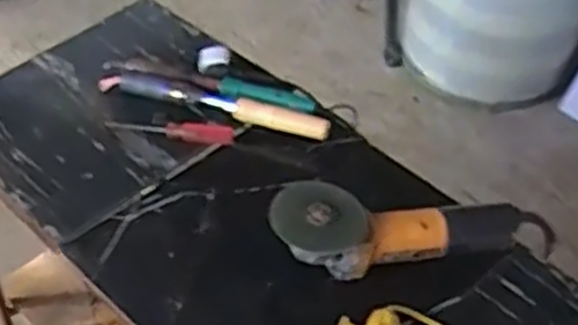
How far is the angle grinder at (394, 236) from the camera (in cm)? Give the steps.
Opposite edges: (268, 220), (550, 254)
Physical size parallel to the image plane ~ 32.1 cm
Size in the image = sqrt((550 - 268)**2 + (254 - 220)**2) = 284 px
Focal length ~ 830 px
Distance = focal length * physical size / size in the image = 830 * 32.1 / 284 = 93.8 cm
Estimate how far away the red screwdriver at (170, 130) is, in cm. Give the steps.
Opposite edges: (110, 127), (233, 128)
Physical size parallel to the image plane ~ 16.4 cm
Size in the image = sqrt((233 - 110)**2 + (128 - 127)**2) = 123 px
Distance = focal length * physical size / size in the image = 830 * 16.4 / 123 = 110.7 cm
